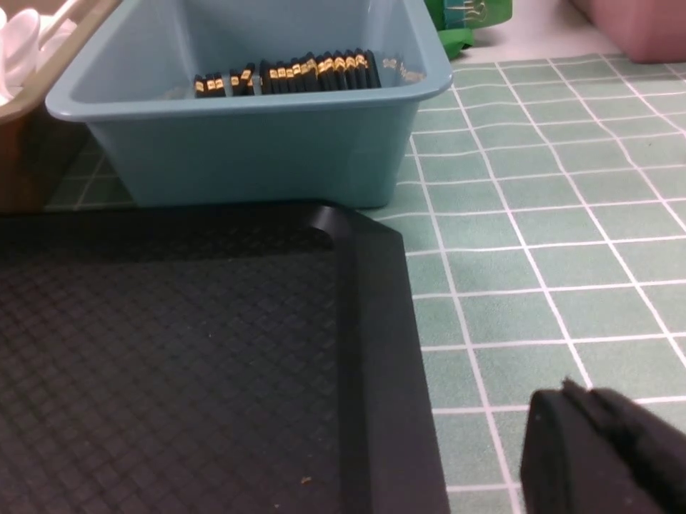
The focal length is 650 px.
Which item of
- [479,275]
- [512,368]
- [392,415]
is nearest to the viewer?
[392,415]

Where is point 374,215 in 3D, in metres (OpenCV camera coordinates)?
(0.020, -0.027, 0.427)

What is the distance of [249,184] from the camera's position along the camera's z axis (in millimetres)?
416

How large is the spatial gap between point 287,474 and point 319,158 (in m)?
0.200

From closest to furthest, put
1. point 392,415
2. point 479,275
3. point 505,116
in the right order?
point 392,415 < point 479,275 < point 505,116

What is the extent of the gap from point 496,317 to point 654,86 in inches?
13.35

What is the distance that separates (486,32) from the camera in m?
0.687

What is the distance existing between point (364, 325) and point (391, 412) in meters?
0.053

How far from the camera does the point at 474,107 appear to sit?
0.546 metres

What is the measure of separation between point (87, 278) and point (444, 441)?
227 mm

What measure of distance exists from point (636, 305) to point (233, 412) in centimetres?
21.6

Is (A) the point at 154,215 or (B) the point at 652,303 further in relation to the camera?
(A) the point at 154,215

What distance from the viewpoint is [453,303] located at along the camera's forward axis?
1.157ft

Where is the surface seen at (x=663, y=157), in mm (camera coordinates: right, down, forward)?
(228, -71, 467)

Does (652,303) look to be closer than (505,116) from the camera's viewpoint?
Yes

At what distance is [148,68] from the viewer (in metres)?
0.519

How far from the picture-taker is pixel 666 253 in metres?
0.380

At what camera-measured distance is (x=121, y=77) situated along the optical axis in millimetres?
461

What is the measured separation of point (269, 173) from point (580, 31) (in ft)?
1.437

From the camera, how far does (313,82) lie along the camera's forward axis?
0.577m

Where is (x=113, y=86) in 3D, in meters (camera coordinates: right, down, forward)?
(-0.157, -0.117, 0.447)

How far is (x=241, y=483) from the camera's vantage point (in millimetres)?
263

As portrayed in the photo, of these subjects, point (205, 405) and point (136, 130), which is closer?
point (205, 405)
